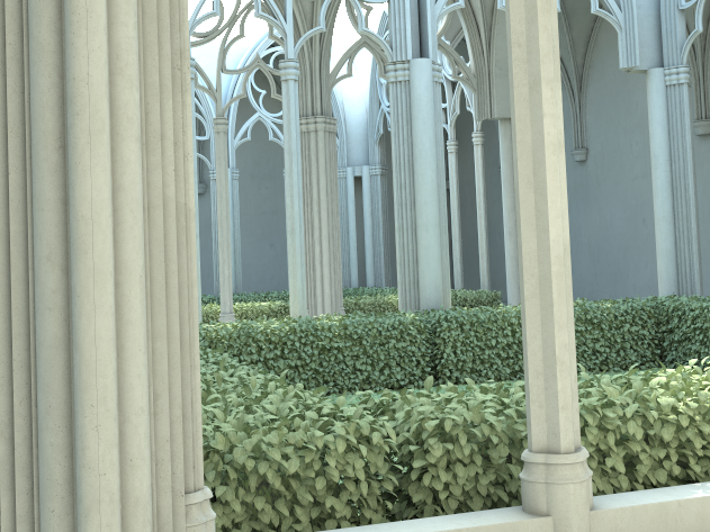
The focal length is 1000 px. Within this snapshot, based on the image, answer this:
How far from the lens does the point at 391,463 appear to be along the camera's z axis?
4272 mm

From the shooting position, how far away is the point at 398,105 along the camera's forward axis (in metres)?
12.5

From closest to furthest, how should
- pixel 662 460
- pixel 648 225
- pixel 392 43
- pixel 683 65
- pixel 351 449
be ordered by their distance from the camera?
pixel 351 449
pixel 662 460
pixel 392 43
pixel 683 65
pixel 648 225

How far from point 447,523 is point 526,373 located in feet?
2.00

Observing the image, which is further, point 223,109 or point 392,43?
point 223,109

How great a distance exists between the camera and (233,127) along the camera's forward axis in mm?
25163

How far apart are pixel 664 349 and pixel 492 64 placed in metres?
7.15

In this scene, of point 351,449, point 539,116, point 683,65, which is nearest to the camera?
point 539,116

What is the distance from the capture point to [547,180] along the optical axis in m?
3.66

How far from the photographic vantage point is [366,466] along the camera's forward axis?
13.3 ft

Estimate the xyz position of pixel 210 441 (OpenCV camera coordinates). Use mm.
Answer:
(-535, 650, 3751)

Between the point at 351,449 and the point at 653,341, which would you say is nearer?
the point at 351,449

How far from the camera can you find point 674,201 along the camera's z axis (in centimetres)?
1372

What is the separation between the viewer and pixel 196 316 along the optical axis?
3.32 meters

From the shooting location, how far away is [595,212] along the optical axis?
23.5 m

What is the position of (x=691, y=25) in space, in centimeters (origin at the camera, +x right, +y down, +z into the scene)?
(658, -471, 1931)

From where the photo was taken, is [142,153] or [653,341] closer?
[142,153]

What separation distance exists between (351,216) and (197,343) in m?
22.6

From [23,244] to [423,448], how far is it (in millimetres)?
1769

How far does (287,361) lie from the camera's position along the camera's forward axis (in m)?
11.1

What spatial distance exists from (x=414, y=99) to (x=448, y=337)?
3038 millimetres

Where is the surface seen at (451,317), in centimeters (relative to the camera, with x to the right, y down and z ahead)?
(112, 60, 1161)

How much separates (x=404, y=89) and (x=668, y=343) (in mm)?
4595
